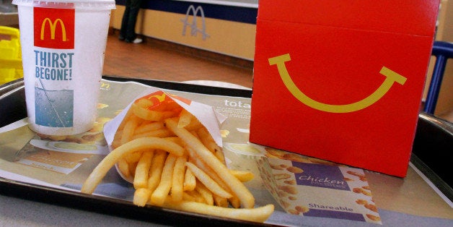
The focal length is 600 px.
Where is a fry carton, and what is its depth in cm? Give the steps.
Position in the image: (176, 110)
Edge pixels: (104, 126), (222, 115)
Span in pixels = sqrt((222 - 104)^2 + (126 - 115)^2) = 119 px
True span ≈ 9.7 cm
Depth = focal length * true span / span in pixels = 600 * 9.7 / 119 = 48.9 cm
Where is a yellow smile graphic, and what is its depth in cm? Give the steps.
Position in the image: (330, 107)
Edge pixels: (283, 82), (403, 84)
Span in pixels = sqrt((403 - 283)^2 + (84 - 82)^2) = 120 px
True span ≈ 10.0 cm
Depth = focal length * true span / span in pixels = 600 * 10.0 / 120 = 50.0 cm
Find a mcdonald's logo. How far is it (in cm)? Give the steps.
Position in the image: (54, 27)
Edge pixels: (33, 9), (73, 45)
Span in pixels = sqrt((73 - 33)^2 + (45 - 9)^2) = 54 px
True span ≈ 4.4 cm
Depth = focal length * true span / span in pixels = 600 * 4.4 / 54 = 48.9 cm
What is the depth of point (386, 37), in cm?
46.7
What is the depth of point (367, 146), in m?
0.501
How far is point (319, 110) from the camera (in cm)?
50.9
